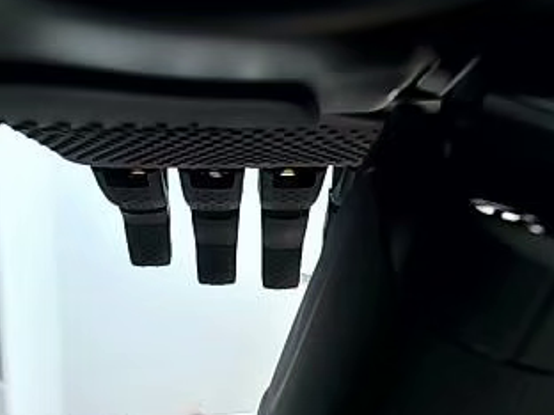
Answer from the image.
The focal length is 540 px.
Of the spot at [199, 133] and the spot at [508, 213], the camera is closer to the spot at [508, 213].
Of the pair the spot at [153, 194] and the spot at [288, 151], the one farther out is the spot at [153, 194].
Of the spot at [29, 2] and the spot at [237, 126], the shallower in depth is the spot at [29, 2].
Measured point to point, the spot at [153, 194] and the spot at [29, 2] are 0.067 meters apart.
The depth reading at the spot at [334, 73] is 0.062 meters.
